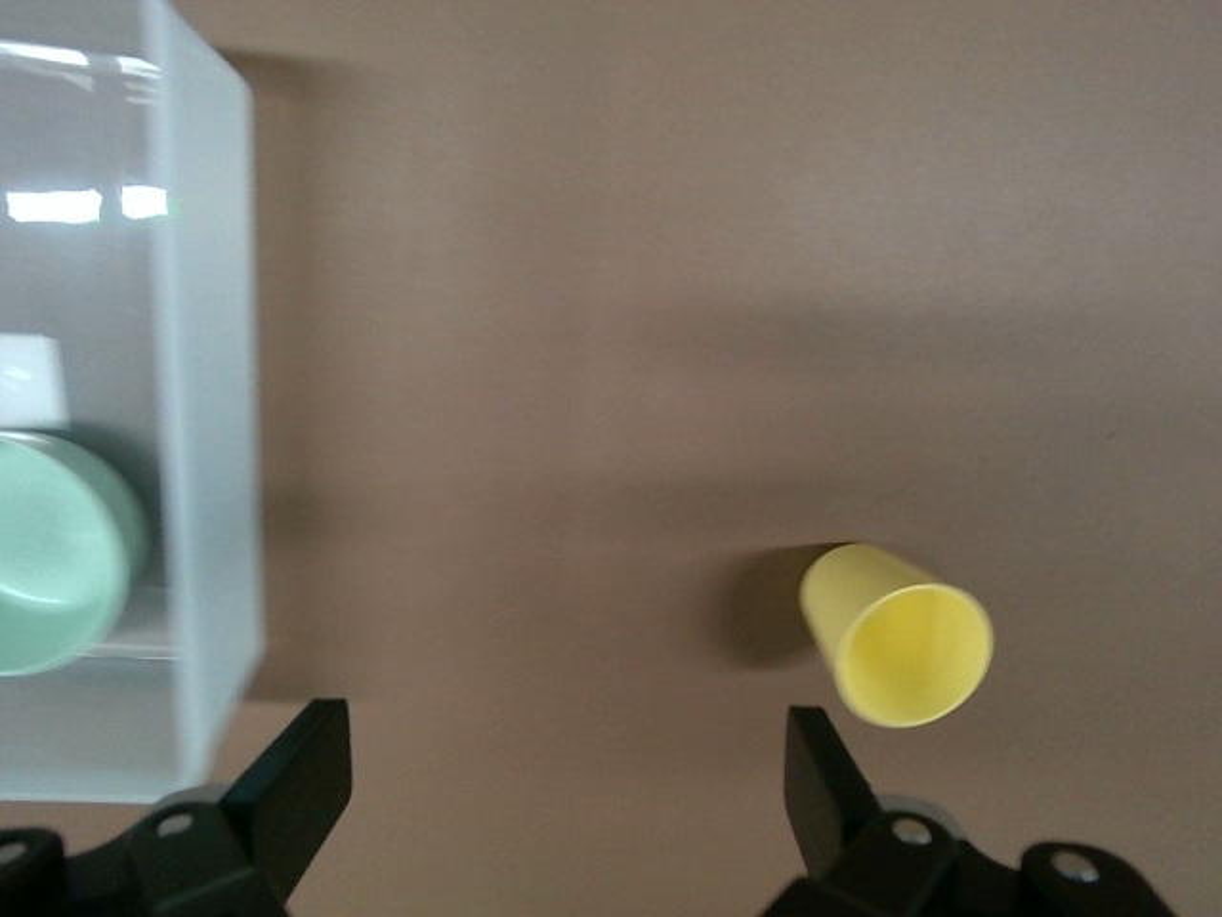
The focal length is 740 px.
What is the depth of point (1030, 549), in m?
0.441
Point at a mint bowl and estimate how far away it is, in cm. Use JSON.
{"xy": [48, 583], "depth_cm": 38.5}
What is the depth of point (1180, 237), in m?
0.399
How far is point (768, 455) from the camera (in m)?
0.408
